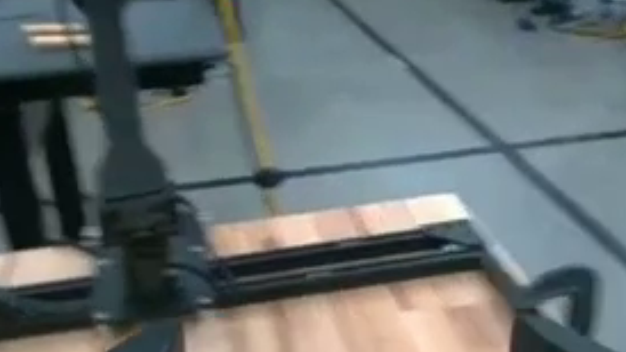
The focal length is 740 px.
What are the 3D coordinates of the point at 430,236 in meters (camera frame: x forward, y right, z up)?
(0.871, 0.137, -0.072)

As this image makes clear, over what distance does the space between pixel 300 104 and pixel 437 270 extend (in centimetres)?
304.4

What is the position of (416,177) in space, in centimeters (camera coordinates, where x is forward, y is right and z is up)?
(303.1, 41.8, -0.9)

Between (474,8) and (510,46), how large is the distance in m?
0.882

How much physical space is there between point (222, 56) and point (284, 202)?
5.648ft

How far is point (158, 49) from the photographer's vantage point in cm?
119.8

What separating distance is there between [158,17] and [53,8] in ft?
0.724

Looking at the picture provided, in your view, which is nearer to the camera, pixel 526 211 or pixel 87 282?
pixel 87 282

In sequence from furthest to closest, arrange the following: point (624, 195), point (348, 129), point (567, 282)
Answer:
point (348, 129) → point (624, 195) → point (567, 282)

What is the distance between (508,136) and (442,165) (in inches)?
17.64

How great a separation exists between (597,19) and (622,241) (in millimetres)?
2646

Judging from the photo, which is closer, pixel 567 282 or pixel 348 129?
pixel 567 282

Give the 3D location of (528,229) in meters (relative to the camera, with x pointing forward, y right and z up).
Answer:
(2.630, 0.757, -0.192)

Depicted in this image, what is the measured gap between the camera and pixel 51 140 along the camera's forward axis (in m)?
1.377

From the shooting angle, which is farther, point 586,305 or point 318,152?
point 318,152

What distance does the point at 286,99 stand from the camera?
3876mm

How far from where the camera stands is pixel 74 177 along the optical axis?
4.922ft

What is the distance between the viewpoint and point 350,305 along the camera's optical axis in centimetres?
78.8

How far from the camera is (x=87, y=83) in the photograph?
1132 mm

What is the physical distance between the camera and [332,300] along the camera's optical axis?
79.3 centimetres

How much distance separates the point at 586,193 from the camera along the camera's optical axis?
2861mm

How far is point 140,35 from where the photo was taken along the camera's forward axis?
127.4cm

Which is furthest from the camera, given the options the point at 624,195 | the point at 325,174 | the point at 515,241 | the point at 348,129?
the point at 348,129
